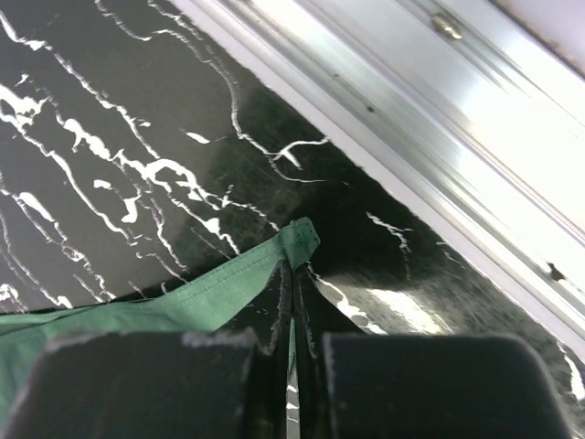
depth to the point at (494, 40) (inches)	3.9
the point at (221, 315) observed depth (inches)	6.9
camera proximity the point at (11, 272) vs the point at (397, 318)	point at (397, 318)
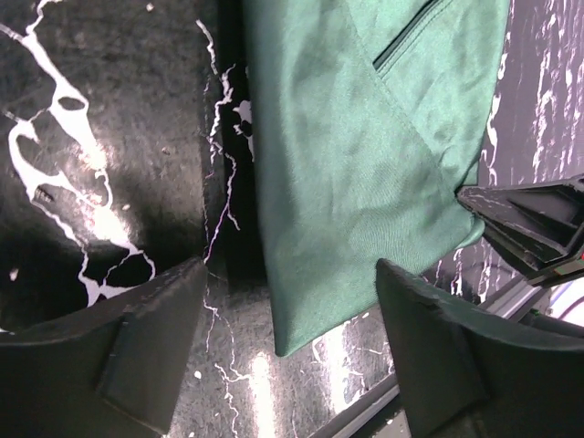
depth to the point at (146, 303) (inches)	3.7
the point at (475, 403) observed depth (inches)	2.9
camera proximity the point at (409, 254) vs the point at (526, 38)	point at (409, 254)
